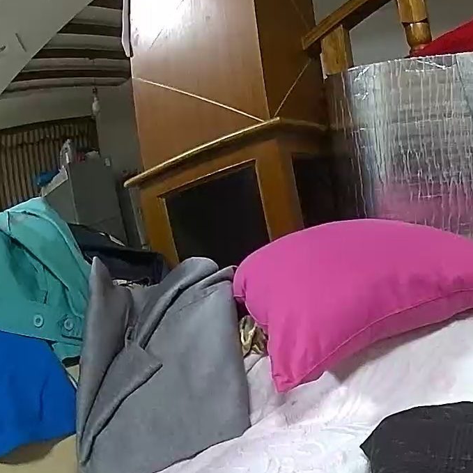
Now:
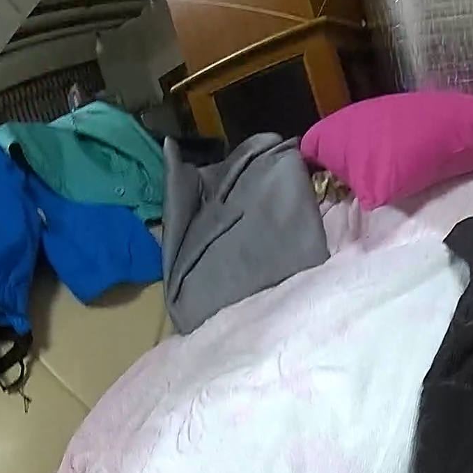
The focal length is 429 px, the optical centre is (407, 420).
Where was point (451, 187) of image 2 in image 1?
[390, 348]
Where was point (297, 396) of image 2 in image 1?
out of view
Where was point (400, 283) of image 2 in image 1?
out of view
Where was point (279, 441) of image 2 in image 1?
out of view
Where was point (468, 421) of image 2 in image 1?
out of view
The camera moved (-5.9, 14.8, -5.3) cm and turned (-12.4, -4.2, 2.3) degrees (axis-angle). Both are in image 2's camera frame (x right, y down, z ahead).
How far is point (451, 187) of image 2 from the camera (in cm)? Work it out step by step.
In image 1: (390, 348)
Lens distortion: too large to triangulate
Depth ≈ 61.2 cm
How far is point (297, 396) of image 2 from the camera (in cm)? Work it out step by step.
In image 1: out of view, so can't triangulate
Depth ≈ 36.5 cm
